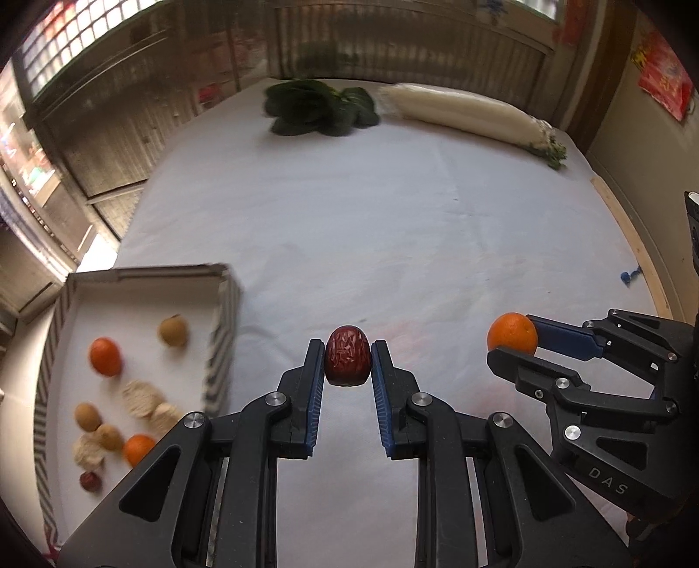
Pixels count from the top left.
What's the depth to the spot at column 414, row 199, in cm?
Maybe 26.4cm.
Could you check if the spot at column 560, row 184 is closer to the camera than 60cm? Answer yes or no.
yes
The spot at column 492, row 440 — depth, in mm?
I'd say 60mm.
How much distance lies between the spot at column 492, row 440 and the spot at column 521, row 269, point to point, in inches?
About 8.6in, straight-line.
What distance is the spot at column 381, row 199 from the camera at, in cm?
It's 26.3cm away.
